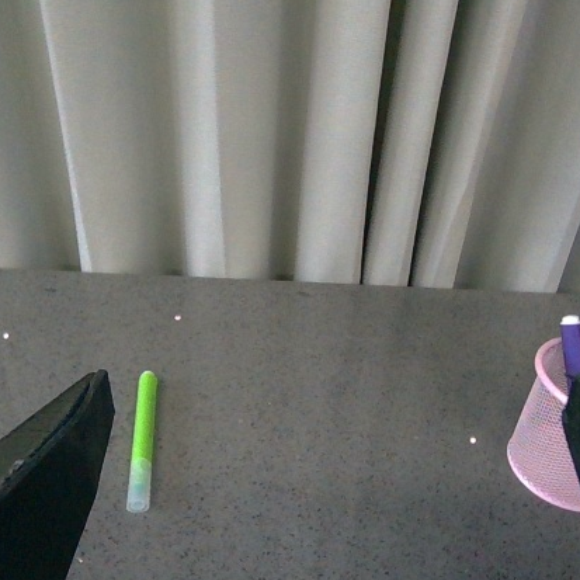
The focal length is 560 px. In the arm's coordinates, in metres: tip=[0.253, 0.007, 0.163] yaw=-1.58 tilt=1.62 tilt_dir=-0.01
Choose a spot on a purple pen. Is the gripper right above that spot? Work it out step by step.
Purple pen: at (570, 325)
Where the gripper would land: below the image
Gap right in the image ≈ 0.206 m
Gap up in the image ≈ 0.263 m
Image right, in the arm's axes = (cos(yaw), sin(yaw)) = (cos(-1.58), sin(-1.58)) = (-0.009, -1.000)
Image up, in the arm's axes = (-sin(yaw), cos(yaw)) = (1.000, -0.009)
Move = gap right * image right + gap up * image up = 0.206 * (-0.009, -1.000) + 0.263 * (1.000, -0.009) = (0.261, -0.208) m
Goal = tip + move = (0.253, 0.007) + (0.261, -0.208) = (0.514, -0.201) m
Length of the move = sqrt(0.261^2 + (-0.208)^2) = 0.334 m
Lined up (within 0.02 m)? 0.334 >= 0.02, so no
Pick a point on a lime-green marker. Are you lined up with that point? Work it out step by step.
Lime-green marker: at (143, 434)
Where the gripper would land: below the image
Gap right in the image ≈ -0.109 m
Gap up in the image ≈ 0.253 m
Image right, in the arm's axes = (cos(yaw), sin(yaw)) = (cos(-1.58), sin(-1.58)) = (-0.009, -1.000)
Image up, in the arm's axes = (-sin(yaw), cos(yaw)) = (1.000, -0.009)
Move = gap right * image right + gap up * image up = -0.109 * (-0.009, -1.000) + 0.253 * (1.000, -0.009) = (0.254, 0.107) m
Goal = tip + move = (0.253, 0.007) + (0.254, 0.107) = (0.507, 0.114) m
Length of the move = sqrt(0.254^2 + 0.107^2) = 0.276 m
Lined up (within 0.02 m)? 0.276 >= 0.02, so no
